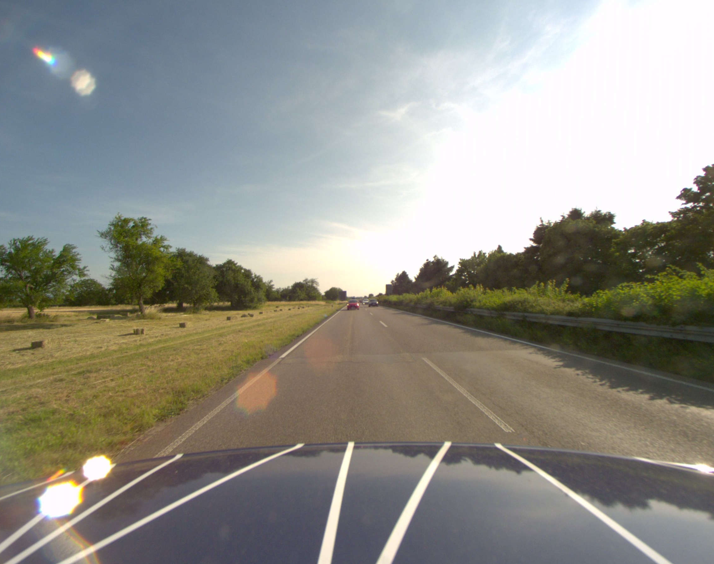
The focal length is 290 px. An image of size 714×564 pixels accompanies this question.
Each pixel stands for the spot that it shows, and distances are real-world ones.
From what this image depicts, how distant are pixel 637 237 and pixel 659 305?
28.7 meters

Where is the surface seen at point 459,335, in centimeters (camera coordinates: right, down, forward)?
(409, 220, 1139)

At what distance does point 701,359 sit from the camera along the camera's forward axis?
17.1 ft

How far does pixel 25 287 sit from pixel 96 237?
740cm

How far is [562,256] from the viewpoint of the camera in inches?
1305

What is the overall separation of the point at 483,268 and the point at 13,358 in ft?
187

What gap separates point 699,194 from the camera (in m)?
20.9

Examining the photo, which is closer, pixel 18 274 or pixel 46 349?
pixel 46 349

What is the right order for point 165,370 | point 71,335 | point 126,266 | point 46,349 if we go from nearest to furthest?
point 165,370, point 46,349, point 71,335, point 126,266

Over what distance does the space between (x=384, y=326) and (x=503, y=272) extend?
1513 inches

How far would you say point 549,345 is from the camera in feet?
28.5

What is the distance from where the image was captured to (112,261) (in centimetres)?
2544

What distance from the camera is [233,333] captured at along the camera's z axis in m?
16.0

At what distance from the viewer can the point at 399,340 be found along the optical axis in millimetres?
10825

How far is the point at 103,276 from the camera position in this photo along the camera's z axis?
22.8m

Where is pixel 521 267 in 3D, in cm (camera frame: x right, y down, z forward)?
(2542, -200, 4478)

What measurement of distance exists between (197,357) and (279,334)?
4.79 meters

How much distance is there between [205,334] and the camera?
16.3 metres

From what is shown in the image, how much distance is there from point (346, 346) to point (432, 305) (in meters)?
15.5

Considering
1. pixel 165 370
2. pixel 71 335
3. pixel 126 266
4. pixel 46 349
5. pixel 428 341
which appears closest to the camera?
pixel 165 370

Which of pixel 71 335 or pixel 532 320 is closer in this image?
pixel 532 320

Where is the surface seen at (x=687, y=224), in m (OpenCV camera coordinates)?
(24.40, -4.12, 21.91)
